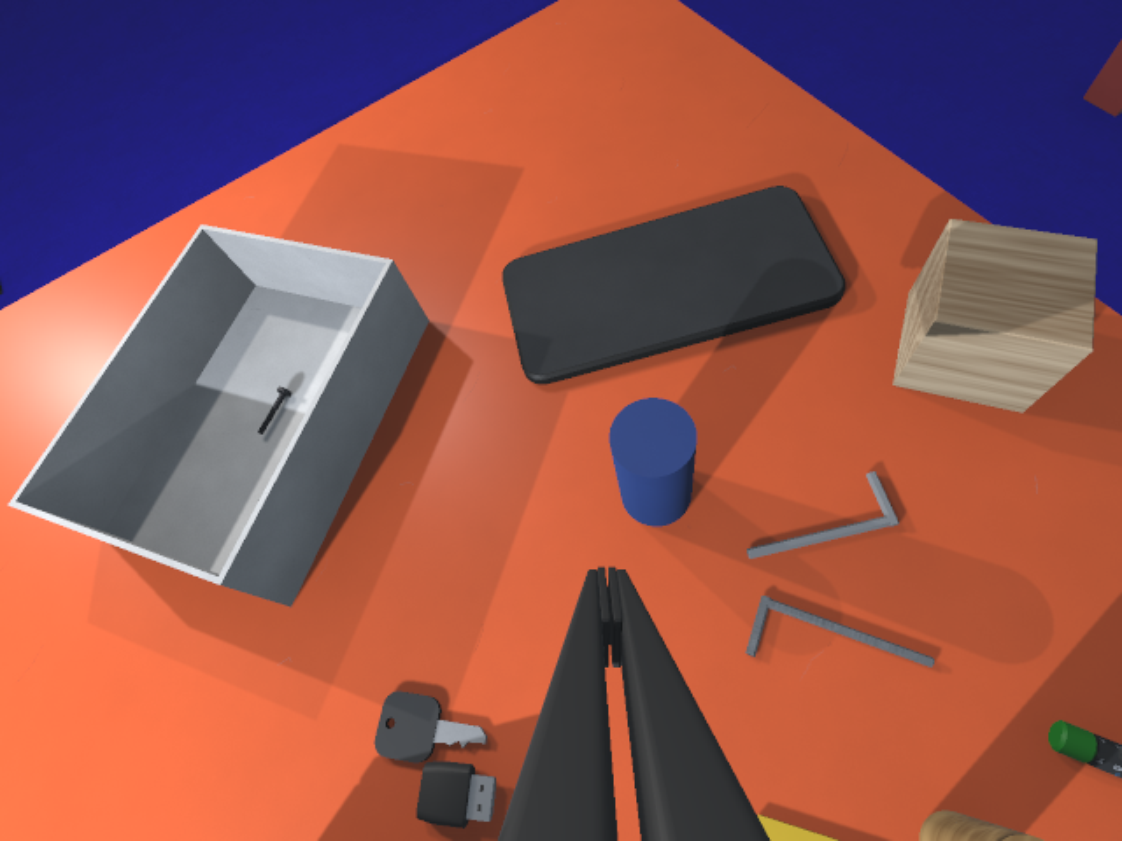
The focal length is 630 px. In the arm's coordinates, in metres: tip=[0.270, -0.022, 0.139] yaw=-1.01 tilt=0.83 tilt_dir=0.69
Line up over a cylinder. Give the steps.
Cylinder: at (654, 459)
Going straight down, the gripper lands at: (628, 635)
Gap right in the picture ≈ 0.014 m
Gap up in the picture ≈ 0.051 m
Picture right, in the arm's axes = (cos(yaw), sin(yaw)) = (cos(-1.01), sin(-1.01)) = (0.532, -0.847)
Picture up, in the arm's axes = (-sin(yaw), cos(yaw)) = (0.847, 0.532)
Move = gap right · picture right + gap up · picture up = 0.014 · (0.532, -0.847) + 0.051 · (0.847, 0.532) = (0.051, 0.015) m
New position = tip + move = (0.270, -0.022) + (0.051, 0.015) = (0.321, -0.007) m
Length of the move = √(0.051² + 0.015²) = 0.053 m
Already lined up (within 0.02 m)? 0.053 ≥ 0.02, so no
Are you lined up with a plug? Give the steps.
Plug: at (454, 794)
Going straight down, the gripper lands at: (628, 635)
Gap right in the picture ≈ -0.065 m
Gap up in the picture ≈ -0.055 m
Picture right, in the arm's axes = (cos(yaw), sin(yaw)) = (cos(-1.01), sin(-1.01)) = (0.532, -0.847)
Picture up, in the arm's axes = (-sin(yaw), cos(yaw)) = (0.847, 0.532)
Move = gap right · picture right + gap up · picture up = -0.065 · (0.532, -0.847) + (-0.055) · (0.847, 0.532) = (-0.081, 0.026) m
New position = tip + move = (0.270, -0.022) + (-0.081, 0.026) = (0.189, 0.004) m
Length of the move = √((-0.081)² + 0.026²) = 0.085 m
Lined up (within 0.02 m)? 0.085 ≥ 0.02, so no
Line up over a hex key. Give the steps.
Hex key: at (828, 626)
Going straight down, the gripper lands at: (628, 635)
Gap right in the picture ≈ 0.076 m
Gap up in the picture ≈ 0.002 m
Picture right, in the arm's axes = (cos(yaw), sin(yaw)) = (cos(-1.01), sin(-1.01)) = (0.532, -0.847)
Picture up, in the arm's axes = (-sin(yaw), cos(yaw)) = (0.847, 0.532)
Move = gap right · picture right + gap up · picture up = 0.076 · (0.532, -0.847) + 0.002 · (0.847, 0.532) = (0.042, -0.063) m
New position = tip + move = (0.270, -0.022) + (0.042, -0.063) = (0.312, -0.085) m
Length of the move = √(0.042² + (-0.063)²) = 0.076 m
Already lined up (within 0.02 m)? 0.076 ≥ 0.02, so no
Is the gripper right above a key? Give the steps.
Key: at (418, 727)
Going straight down, the gripper lands at: (628, 635)
Gap right in the picture ≈ -0.083 m
Gap up in the picture ≈ -0.033 m
Picture right, in the arm's axes = (cos(yaw), sin(yaw)) = (cos(-1.01), sin(-1.01)) = (0.532, -0.847)
Picture up, in the arm's axes = (-sin(yaw), cos(yaw)) = (0.847, 0.532)
Move = gap right · picture right + gap up · picture up = -0.083 · (0.532, -0.847) + (-0.033) · (0.847, 0.532) = (-0.072, 0.053) m
New position = tip + move = (0.270, -0.022) + (-0.072, 0.053) = (0.198, 0.031) m
Length of the move = √((-0.072)² + 0.053²) = 0.089 m
Lined up (within 0.02 m)? 0.089 ≥ 0.02, so no
